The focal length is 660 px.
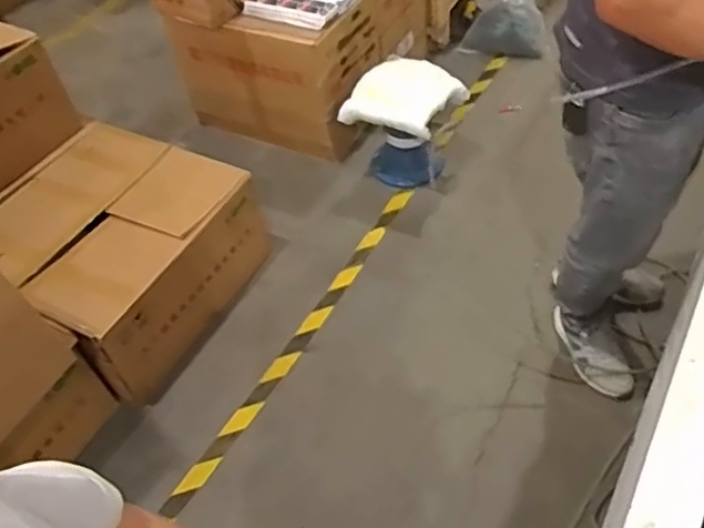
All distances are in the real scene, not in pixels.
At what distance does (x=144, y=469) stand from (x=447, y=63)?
1960 millimetres

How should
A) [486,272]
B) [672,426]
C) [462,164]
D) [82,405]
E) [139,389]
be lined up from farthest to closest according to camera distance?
[462,164], [486,272], [139,389], [82,405], [672,426]

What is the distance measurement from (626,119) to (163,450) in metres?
1.215

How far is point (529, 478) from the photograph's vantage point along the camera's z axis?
140.2cm

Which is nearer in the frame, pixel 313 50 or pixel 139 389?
pixel 139 389

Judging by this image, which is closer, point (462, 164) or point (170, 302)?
point (170, 302)

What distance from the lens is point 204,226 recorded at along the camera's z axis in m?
1.655

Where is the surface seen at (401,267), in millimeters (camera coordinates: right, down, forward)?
(143, 11, 1895)

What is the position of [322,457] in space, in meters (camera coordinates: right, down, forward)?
(-0.067, 0.436, 1.500)

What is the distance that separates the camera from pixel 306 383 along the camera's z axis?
165.8 centimetres

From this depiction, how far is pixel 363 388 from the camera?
1618 mm

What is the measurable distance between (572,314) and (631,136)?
2.069 feet

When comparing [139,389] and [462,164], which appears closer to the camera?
[139,389]

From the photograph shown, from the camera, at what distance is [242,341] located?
1.740m

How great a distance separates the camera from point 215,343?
1.750 metres

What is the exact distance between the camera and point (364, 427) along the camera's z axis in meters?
1.538

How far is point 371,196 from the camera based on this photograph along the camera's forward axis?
2.101 meters

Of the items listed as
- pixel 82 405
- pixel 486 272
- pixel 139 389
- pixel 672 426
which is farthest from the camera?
pixel 486 272

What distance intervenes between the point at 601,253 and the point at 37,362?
110.3cm

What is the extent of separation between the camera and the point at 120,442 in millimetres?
1624

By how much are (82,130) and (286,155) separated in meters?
0.620

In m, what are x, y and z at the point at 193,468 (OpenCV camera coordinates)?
(-0.361, 0.466, 1.529)

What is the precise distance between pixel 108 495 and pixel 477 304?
1480mm
